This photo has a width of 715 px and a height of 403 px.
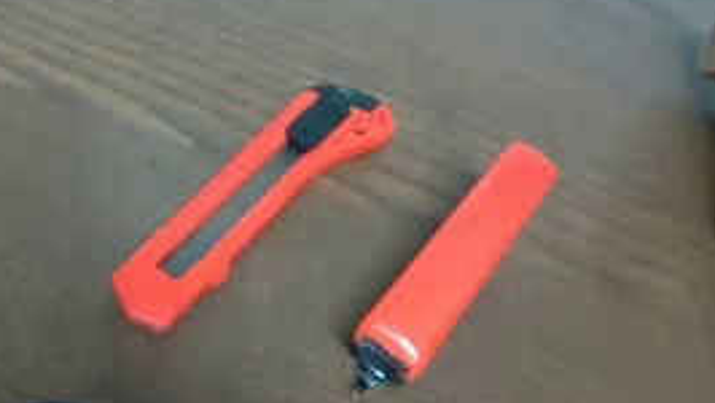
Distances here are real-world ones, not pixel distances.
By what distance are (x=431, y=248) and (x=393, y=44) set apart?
153 millimetres

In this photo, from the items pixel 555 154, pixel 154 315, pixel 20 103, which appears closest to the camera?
pixel 154 315

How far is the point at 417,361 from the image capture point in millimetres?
257

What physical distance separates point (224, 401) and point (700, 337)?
19.1 cm

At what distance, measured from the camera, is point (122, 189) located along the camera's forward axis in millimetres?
289

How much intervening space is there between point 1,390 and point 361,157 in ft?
0.545

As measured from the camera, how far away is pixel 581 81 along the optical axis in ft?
1.436

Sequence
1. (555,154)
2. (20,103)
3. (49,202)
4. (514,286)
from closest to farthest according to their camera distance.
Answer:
(49,202) → (20,103) → (514,286) → (555,154)

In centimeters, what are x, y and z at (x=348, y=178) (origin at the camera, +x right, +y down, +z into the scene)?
(-0.5, -0.9, 33.3)

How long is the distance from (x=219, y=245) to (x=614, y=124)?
8.93 inches

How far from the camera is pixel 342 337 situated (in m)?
0.283

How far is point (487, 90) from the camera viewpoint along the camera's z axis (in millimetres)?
406

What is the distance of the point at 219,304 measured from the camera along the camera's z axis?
27.3 centimetres

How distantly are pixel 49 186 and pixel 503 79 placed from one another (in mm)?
223

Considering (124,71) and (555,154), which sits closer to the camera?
(124,71)

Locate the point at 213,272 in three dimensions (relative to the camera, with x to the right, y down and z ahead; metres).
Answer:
(-0.045, 0.022, 0.267)

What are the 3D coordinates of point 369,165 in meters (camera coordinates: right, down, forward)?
(0.003, -0.014, 0.343)

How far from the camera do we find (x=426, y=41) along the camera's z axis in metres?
0.414

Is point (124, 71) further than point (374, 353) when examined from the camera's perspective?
Yes

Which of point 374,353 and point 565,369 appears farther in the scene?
point 565,369

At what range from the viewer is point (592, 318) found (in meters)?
0.331

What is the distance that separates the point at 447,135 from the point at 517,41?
9.6 cm

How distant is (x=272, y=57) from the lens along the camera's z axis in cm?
36.5
